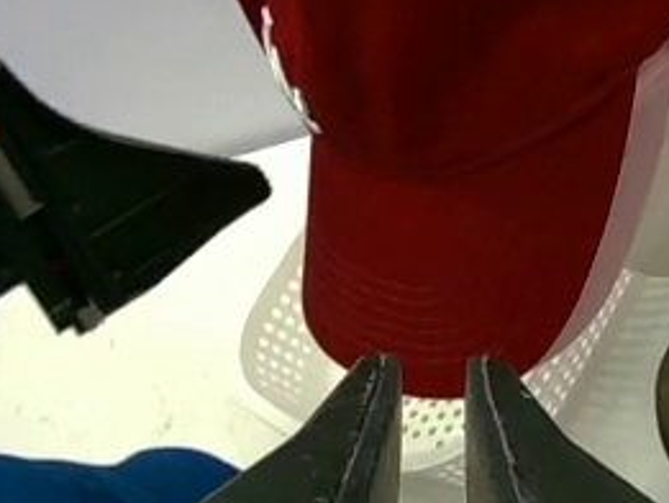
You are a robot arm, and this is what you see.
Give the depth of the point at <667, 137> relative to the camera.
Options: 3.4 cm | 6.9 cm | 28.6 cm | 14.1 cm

28.6 cm

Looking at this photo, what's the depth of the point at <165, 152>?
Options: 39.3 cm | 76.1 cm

39.3 cm

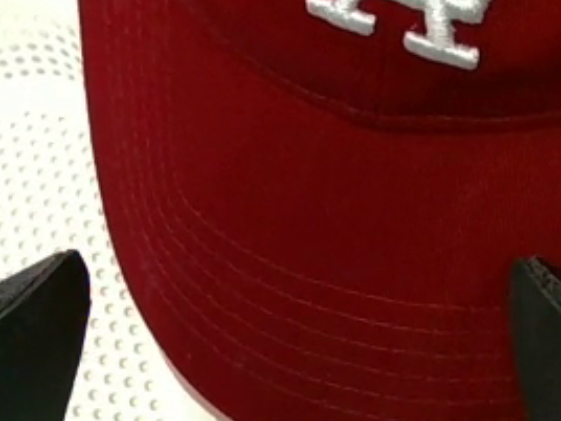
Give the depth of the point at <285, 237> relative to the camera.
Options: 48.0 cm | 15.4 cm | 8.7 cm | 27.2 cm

15.4 cm

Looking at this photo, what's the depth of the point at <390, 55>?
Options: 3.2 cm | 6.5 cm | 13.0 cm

13.0 cm

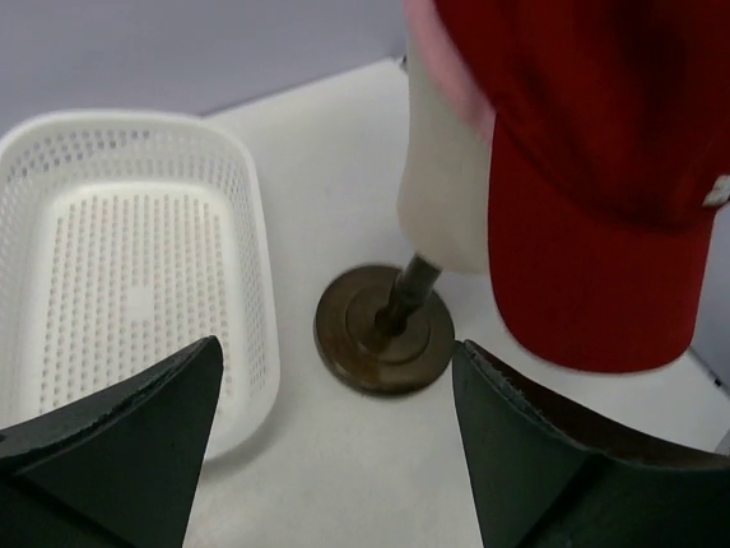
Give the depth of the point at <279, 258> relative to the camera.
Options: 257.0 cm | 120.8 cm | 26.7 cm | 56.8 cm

56.8 cm

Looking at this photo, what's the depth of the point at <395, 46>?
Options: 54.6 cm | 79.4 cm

79.4 cm

